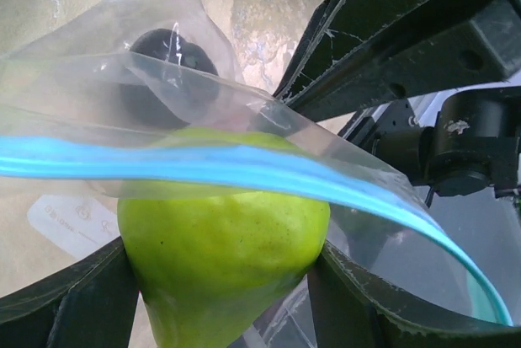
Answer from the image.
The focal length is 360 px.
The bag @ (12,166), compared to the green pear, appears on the left side in the image.
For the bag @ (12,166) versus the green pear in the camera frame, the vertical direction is up.
